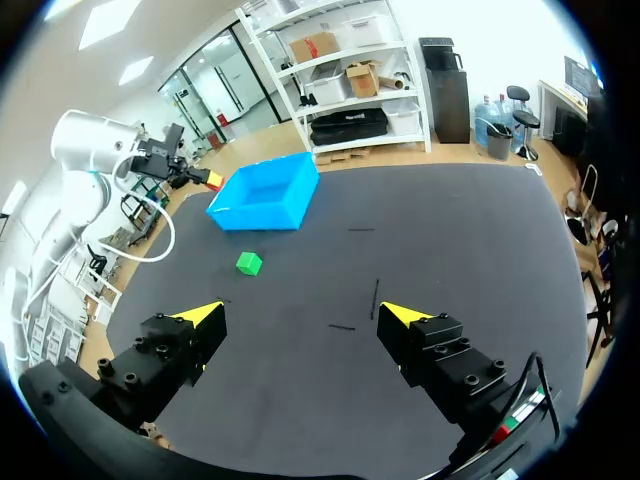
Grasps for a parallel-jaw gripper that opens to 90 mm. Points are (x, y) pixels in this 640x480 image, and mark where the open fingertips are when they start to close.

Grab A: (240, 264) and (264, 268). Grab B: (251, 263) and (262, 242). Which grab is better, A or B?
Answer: A

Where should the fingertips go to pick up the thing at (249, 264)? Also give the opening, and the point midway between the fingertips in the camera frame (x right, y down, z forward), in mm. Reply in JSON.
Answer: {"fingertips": [[242, 279], [260, 253]], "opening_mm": 60, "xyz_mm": [-105, 61, 376]}

